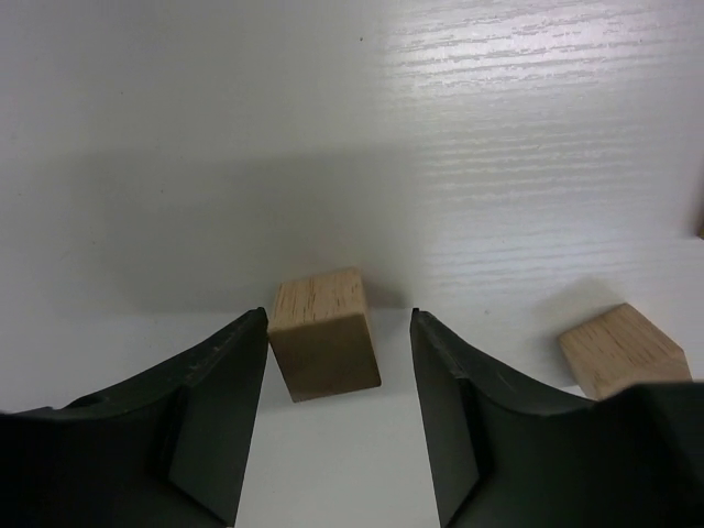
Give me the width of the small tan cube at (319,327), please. 3.0 centimeters
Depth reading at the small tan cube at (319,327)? 12.8 centimeters
